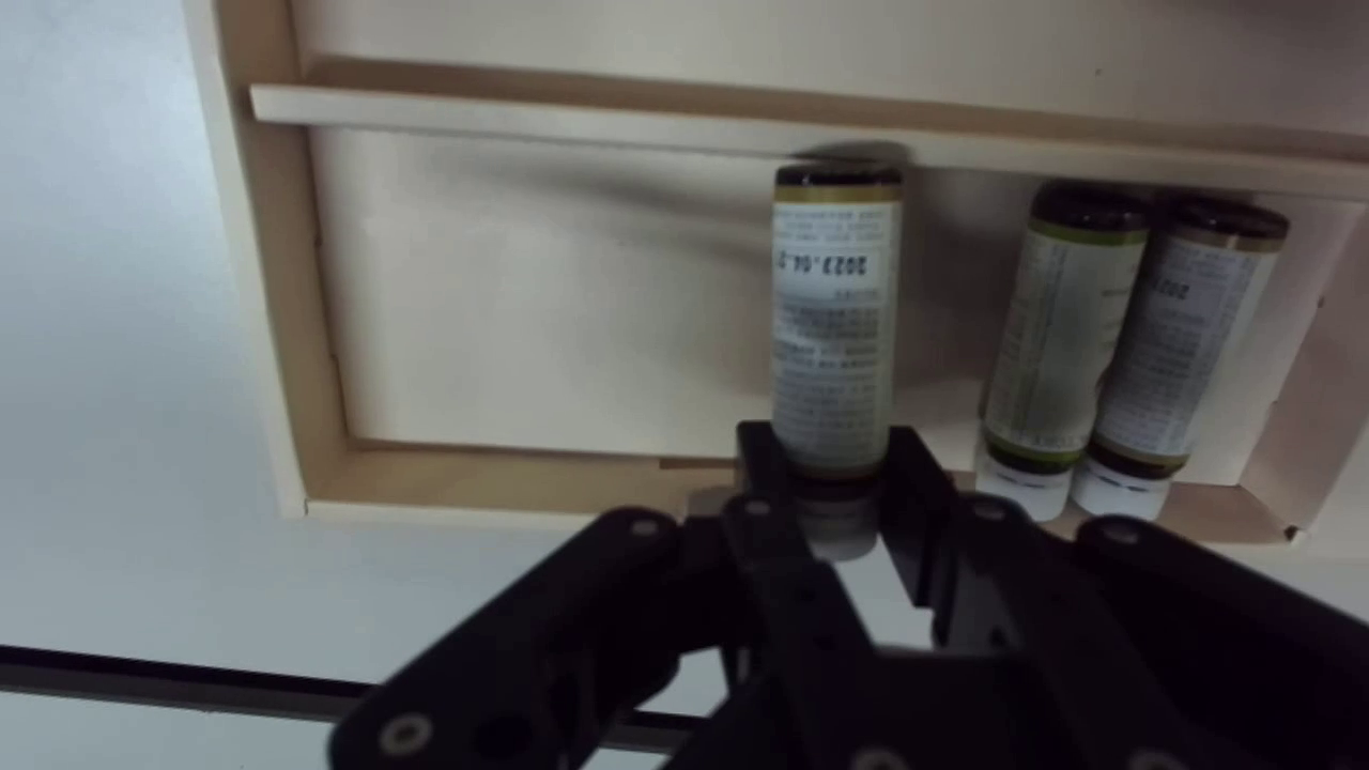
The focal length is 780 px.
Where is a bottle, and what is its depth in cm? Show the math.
Location: (837, 332)
Edges: (773, 307), (895, 315)
Apparent span = √((895 − 773)² + (315 − 307)²) = 122 px
Real span ≈ 2.3 cm
Distance from the camera = focal length × real span ÷ apparent span = 780 × 2.3 ÷ 122 = 14.7 cm
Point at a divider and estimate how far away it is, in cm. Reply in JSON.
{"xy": [642, 128], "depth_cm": 15.4}
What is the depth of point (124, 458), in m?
0.204
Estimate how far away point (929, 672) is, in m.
0.093
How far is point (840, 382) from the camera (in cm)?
15.0
